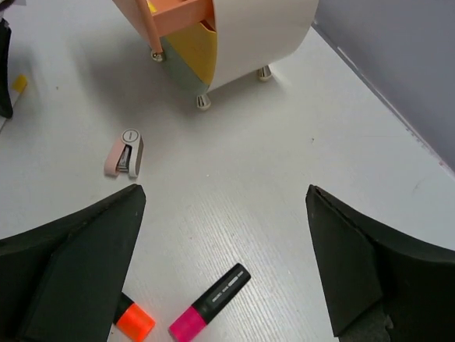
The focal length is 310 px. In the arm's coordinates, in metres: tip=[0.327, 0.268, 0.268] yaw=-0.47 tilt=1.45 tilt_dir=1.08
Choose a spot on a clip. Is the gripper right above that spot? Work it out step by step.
Clip: at (125, 154)
Going straight down, the gripper lands at: (203, 284)
Offset right in the image ≈ -0.115 m
Offset up in the image ≈ 0.157 m
Image right, in the arm's axes = (cos(yaw), sin(yaw)) = (cos(-0.47), sin(-0.47)) = (0.892, -0.453)
Image up, in the arm's axes = (-sin(yaw), cos(yaw)) = (0.453, 0.892)
Move = offset right × image right + offset up × image up = -0.115 × (0.892, -0.453) + 0.157 × (0.453, 0.892) = (-0.031, 0.192) m
Goal = tip + move = (0.327, 0.268) + (-0.031, 0.192) = (0.296, 0.460) m
Length of the move = √((-0.031)² + 0.192²) = 0.194 m
Lined up (within 0.02 m)? 0.194 ≥ 0.02, so no
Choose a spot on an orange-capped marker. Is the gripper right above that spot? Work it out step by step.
Orange-capped marker: at (134, 322)
Going straight down, the gripper lands at: (203, 284)
Offset right in the image ≈ -0.071 m
Offset up in the image ≈ -0.042 m
Image right, in the arm's axes = (cos(yaw), sin(yaw)) = (cos(-0.47), sin(-0.47)) = (0.892, -0.453)
Image up, in the arm's axes = (-sin(yaw), cos(yaw)) = (0.453, 0.892)
Move = offset right × image right + offset up × image up = -0.071 × (0.892, -0.453) + (-0.042) × (0.453, 0.892) = (-0.082, -0.005) m
Goal = tip + move = (0.327, 0.268) + (-0.082, -0.005) = (0.245, 0.263) m
Length of the move = √((-0.082)² + (-0.005)²) = 0.082 m
Lined up (within 0.02 m)? 0.082 ≥ 0.02, so no
